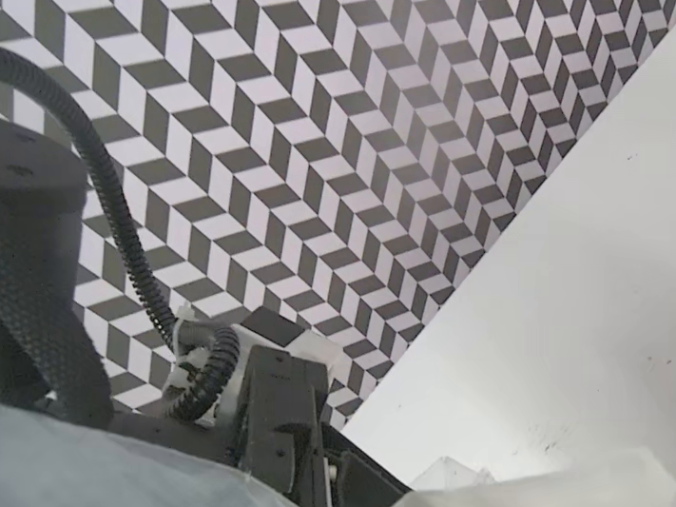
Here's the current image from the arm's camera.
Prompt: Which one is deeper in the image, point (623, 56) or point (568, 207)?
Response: That would be point (623, 56).

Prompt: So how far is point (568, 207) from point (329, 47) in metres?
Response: Straight line: 0.230 m.

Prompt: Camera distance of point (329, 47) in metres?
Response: Depth: 0.535 m.

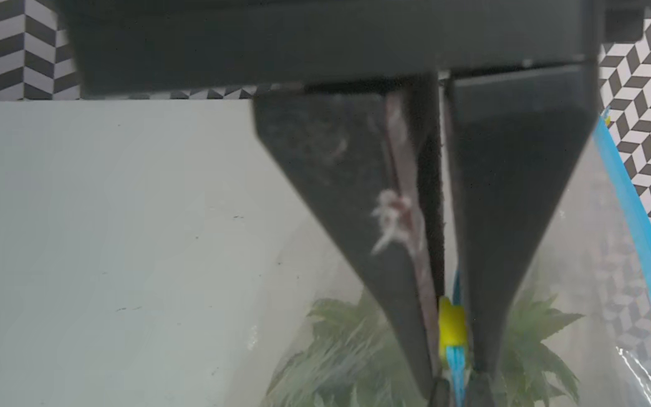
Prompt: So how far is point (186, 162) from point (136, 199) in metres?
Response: Straight line: 0.078 m.

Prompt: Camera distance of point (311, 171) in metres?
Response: Depth: 0.066 m.

